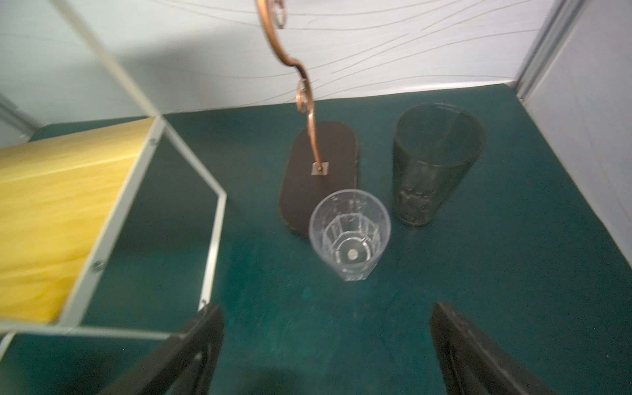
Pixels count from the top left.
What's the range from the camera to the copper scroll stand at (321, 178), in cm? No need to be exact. 36
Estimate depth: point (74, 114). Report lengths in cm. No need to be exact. 58
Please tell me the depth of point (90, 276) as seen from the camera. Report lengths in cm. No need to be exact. 16
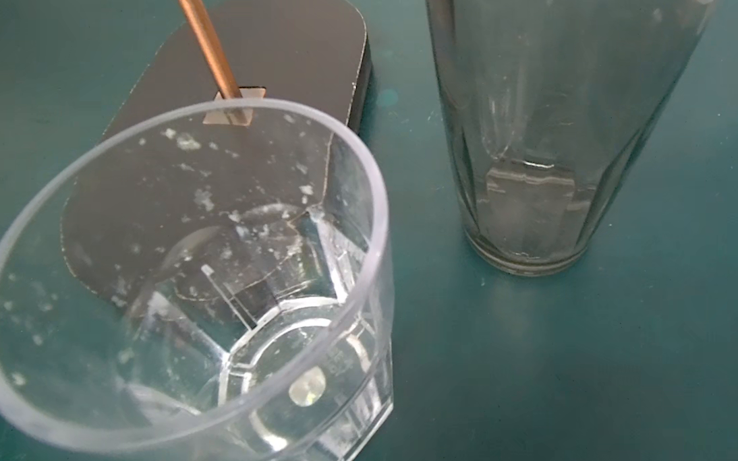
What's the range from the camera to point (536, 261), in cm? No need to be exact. 18
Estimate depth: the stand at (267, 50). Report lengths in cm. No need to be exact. 28
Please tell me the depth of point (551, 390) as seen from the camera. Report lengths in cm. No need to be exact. 16
